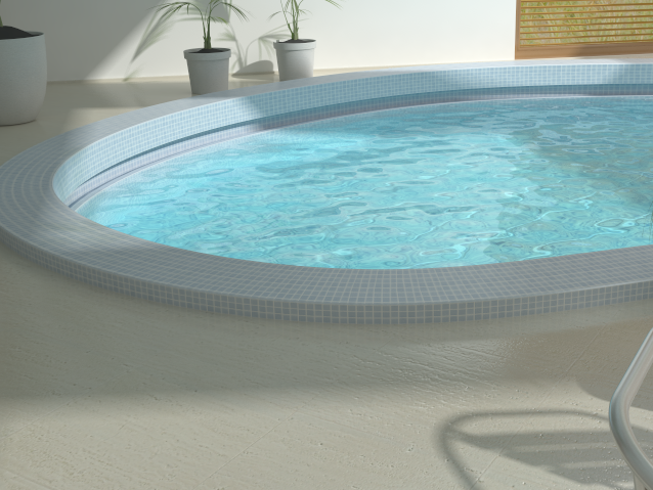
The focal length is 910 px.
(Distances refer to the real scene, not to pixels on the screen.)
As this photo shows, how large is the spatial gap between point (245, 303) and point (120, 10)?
6.05m

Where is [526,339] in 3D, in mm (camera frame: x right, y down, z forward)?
(695, 328, 3132)

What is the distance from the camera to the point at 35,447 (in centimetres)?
262

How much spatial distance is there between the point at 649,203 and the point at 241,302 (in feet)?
10.3

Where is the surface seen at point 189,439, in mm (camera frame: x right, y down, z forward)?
(-380, 543, 2616)

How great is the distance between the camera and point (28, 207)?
15.0 feet

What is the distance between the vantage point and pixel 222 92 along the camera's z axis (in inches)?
300

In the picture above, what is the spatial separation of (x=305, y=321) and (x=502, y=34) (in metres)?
6.89

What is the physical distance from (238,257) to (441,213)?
132cm

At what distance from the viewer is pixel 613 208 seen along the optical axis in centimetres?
538

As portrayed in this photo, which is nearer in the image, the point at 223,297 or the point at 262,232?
the point at 223,297

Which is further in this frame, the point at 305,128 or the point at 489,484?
the point at 305,128

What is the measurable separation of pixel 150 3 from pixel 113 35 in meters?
0.47

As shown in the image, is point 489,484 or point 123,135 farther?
point 123,135

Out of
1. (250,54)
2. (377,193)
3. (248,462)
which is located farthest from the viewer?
(250,54)

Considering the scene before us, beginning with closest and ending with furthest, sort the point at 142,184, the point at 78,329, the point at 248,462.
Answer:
the point at 248,462, the point at 78,329, the point at 142,184

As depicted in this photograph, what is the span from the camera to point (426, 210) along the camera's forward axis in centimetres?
546

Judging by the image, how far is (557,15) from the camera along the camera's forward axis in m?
16.7

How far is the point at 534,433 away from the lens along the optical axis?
2.56 metres

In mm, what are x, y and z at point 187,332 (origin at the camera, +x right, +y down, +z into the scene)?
(-489, 310, 3293)

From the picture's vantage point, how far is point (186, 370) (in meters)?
3.02

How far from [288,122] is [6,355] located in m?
5.06

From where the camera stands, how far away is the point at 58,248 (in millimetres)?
3970
